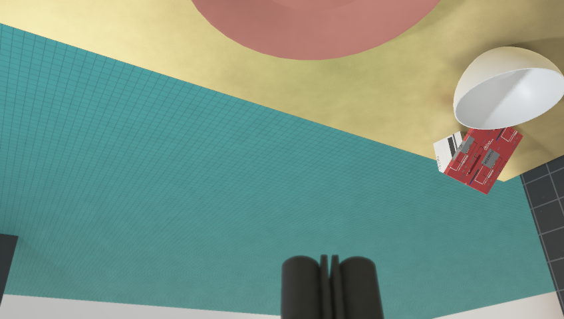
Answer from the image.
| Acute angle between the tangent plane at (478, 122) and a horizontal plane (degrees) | 81 |
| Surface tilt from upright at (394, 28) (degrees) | 71 |
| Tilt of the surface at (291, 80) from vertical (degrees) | 90 |
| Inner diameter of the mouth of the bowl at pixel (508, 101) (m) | 0.089 |
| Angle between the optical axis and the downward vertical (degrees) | 61 |
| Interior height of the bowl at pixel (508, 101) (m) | 0.041 |
